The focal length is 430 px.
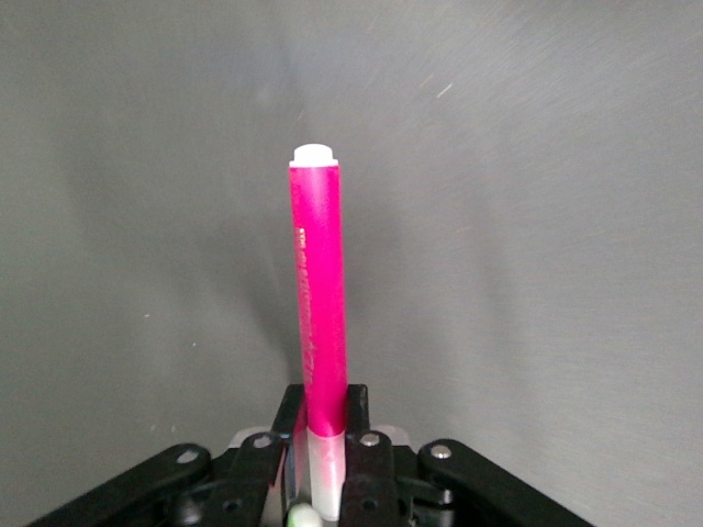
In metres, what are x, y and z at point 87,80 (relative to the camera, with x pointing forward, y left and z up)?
(0.178, 0.113, 0.079)

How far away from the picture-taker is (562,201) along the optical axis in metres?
0.163

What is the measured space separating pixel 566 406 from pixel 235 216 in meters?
0.162

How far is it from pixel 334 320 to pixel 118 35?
0.486 feet

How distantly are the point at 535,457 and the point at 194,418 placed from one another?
0.158 m

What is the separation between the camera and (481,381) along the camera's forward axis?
0.181m

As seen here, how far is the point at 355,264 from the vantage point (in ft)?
0.585

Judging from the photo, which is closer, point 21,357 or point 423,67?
point 423,67

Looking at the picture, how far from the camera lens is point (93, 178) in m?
0.187

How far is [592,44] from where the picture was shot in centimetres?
15.0

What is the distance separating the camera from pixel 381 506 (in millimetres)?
86

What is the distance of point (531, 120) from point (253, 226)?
118 millimetres

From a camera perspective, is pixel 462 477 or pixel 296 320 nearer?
pixel 462 477

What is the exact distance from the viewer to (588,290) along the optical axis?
168mm

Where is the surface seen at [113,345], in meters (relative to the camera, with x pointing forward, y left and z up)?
(0.203, 0.116, -0.037)

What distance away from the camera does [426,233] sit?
172 millimetres

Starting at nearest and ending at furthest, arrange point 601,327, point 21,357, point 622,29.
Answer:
1. point 622,29
2. point 601,327
3. point 21,357

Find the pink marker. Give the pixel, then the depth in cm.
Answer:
(316, 296), 13.4 cm
